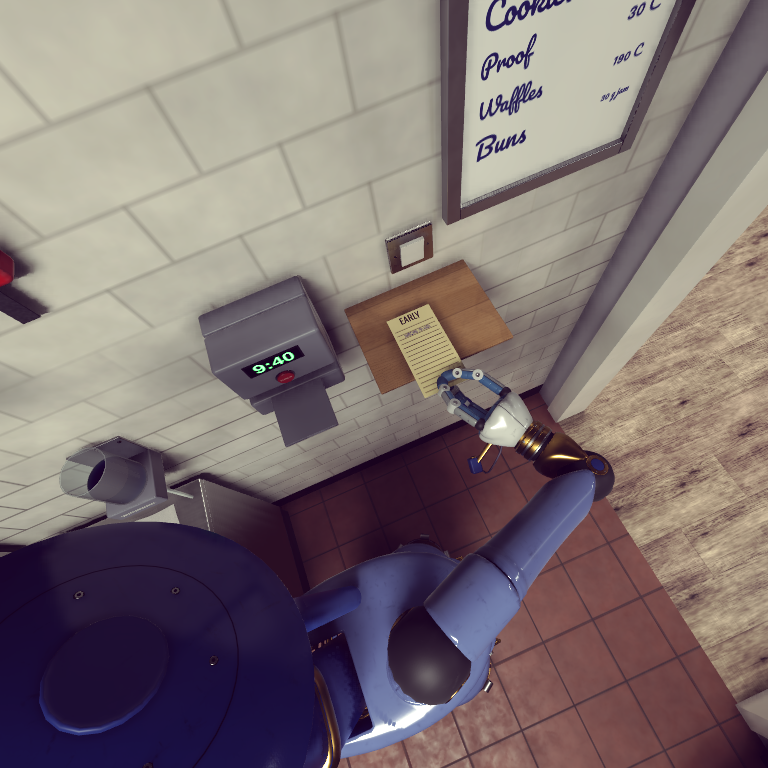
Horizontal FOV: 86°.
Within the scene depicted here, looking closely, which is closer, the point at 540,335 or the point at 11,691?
the point at 11,691

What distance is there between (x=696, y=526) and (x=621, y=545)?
29.4 centimetres

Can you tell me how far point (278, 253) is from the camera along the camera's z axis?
0.635m

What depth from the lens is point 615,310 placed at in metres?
1.112

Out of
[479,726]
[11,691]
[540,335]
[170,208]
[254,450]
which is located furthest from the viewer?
[479,726]

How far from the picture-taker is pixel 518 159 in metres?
0.647

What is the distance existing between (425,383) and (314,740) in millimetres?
577

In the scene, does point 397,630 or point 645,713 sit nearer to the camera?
point 397,630

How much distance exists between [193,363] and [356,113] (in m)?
0.519

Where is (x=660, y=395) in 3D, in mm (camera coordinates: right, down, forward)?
(1212, 50, 1800)

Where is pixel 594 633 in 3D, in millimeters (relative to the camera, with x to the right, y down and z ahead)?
(763, 905, 1489)

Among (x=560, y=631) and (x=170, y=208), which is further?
(x=560, y=631)

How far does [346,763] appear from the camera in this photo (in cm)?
143.6

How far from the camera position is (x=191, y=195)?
50.7 centimetres

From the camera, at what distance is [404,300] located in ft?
2.626

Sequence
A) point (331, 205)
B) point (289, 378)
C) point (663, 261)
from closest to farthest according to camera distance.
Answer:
point (331, 205), point (289, 378), point (663, 261)

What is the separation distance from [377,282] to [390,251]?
84 mm

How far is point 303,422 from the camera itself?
0.726 metres

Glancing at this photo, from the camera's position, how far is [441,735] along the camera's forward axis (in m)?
1.431

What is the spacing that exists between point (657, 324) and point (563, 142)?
0.732 meters

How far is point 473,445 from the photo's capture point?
5.980ft

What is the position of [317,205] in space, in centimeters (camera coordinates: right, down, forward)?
(-9.5, -25.6, 58.9)

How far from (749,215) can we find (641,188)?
197 millimetres
